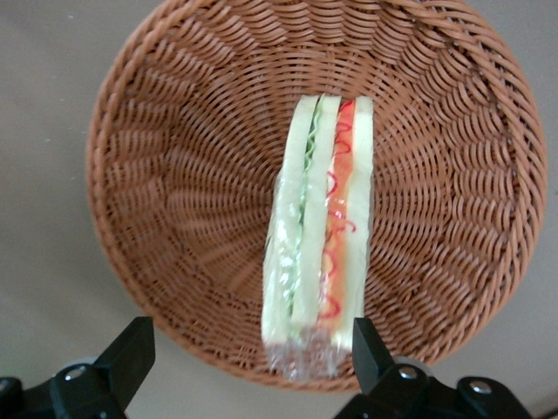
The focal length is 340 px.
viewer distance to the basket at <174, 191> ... 27 centimetres
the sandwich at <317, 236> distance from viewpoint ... 17 centimetres
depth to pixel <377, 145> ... 23 centimetres
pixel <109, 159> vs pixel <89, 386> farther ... Pixel <109, 159>
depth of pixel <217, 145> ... 25 centimetres
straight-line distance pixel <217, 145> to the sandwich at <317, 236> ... 12 centimetres
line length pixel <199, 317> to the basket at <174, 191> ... 11 centimetres
